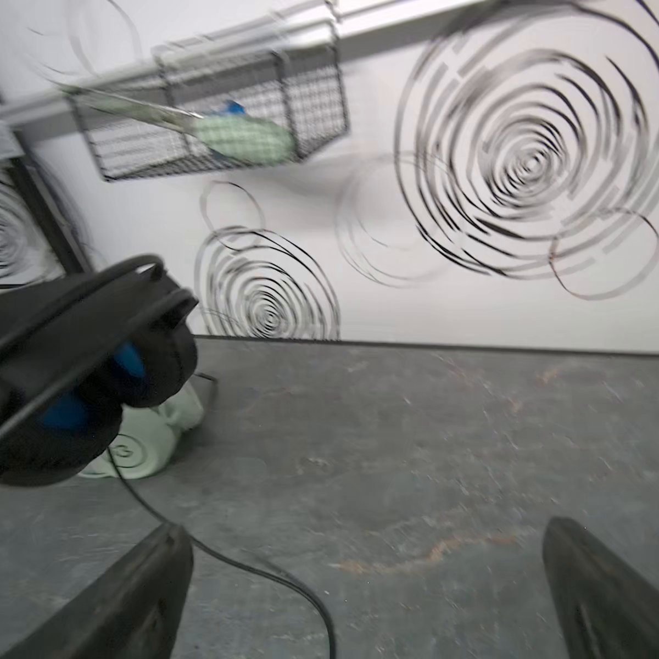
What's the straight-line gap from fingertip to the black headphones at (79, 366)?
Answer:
~15.3 cm
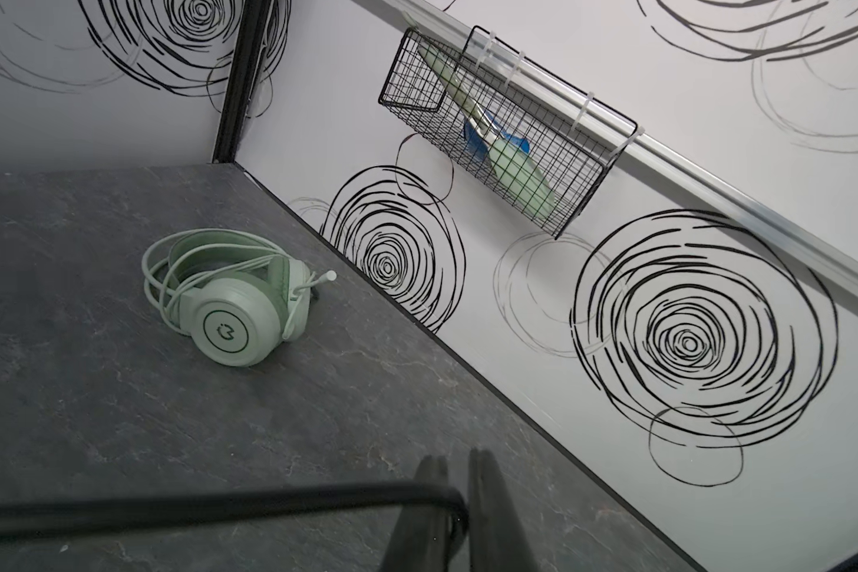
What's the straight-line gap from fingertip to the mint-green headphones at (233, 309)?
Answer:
~40.8 cm
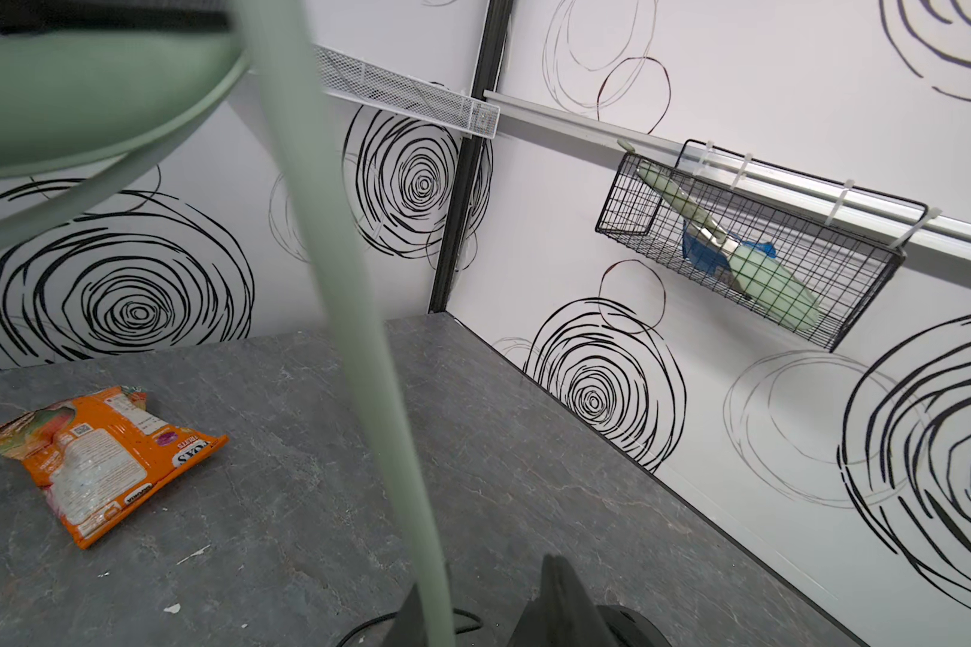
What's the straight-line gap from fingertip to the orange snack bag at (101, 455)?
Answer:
~44.7 cm
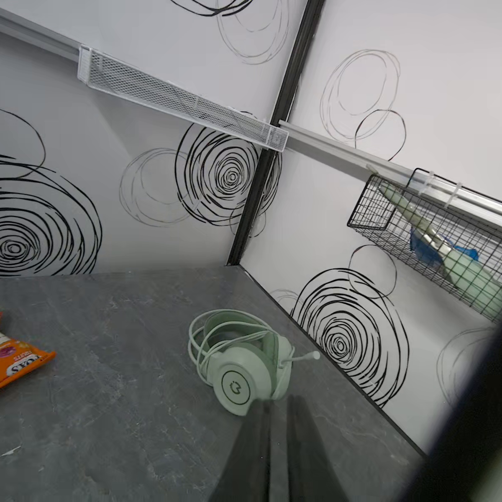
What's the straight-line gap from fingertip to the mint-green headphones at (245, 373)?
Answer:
~35.0 cm
